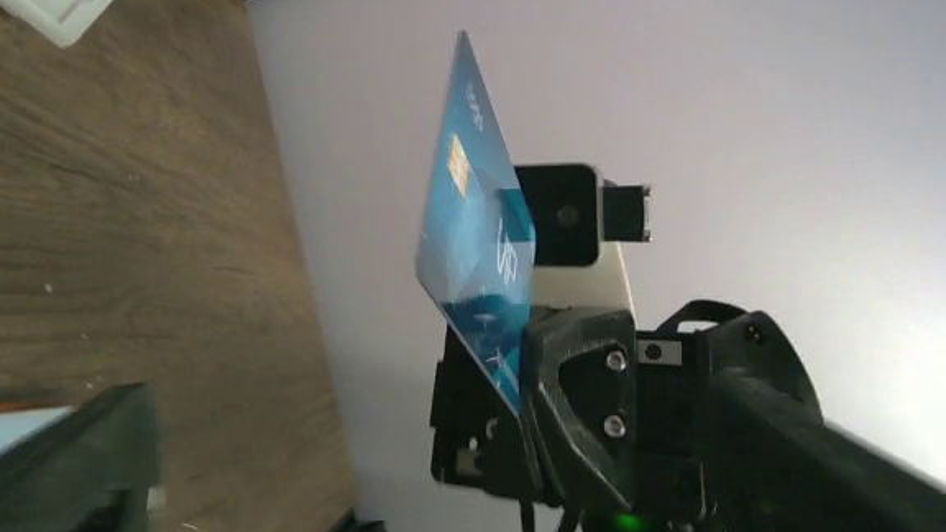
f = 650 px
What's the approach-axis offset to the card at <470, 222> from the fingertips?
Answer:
4.1 centimeters
